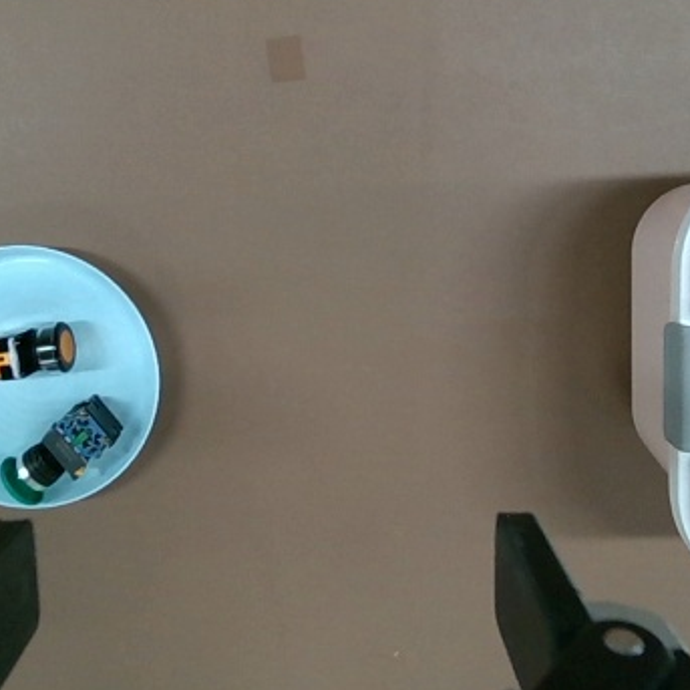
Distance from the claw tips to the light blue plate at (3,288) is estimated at 0.435 m.
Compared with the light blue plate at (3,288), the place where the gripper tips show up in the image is lower.
